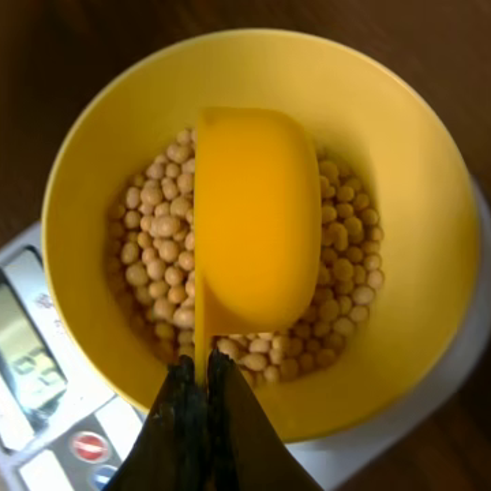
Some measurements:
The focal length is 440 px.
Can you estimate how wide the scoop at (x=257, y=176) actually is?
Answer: I'd estimate 29 millimetres.
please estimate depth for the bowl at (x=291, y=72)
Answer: The bowl at (x=291, y=72) sits about 147 millimetres away.
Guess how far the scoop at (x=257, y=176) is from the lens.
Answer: The depth is 104 millimetres.
